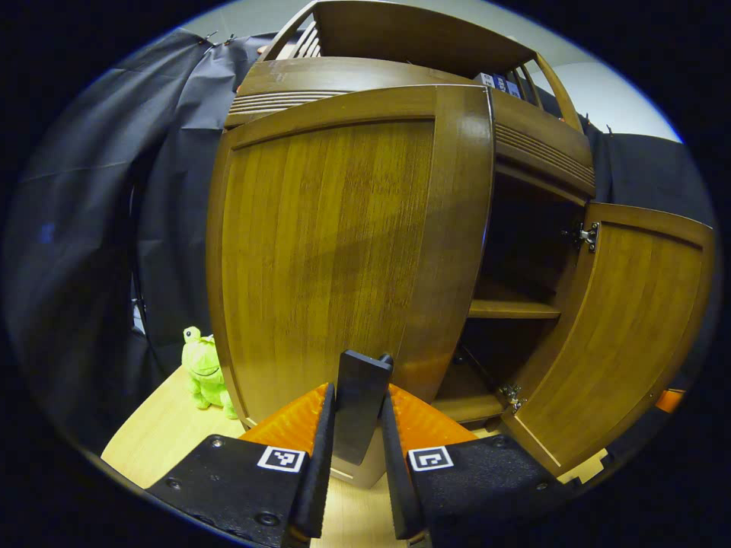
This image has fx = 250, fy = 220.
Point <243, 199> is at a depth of 142 millimetres.
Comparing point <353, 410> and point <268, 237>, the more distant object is point <268, 237>.
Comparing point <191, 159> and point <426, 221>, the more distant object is point <191, 159>.
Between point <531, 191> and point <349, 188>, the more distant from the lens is point <531, 191>.
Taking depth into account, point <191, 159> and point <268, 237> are 618 millimetres apart.
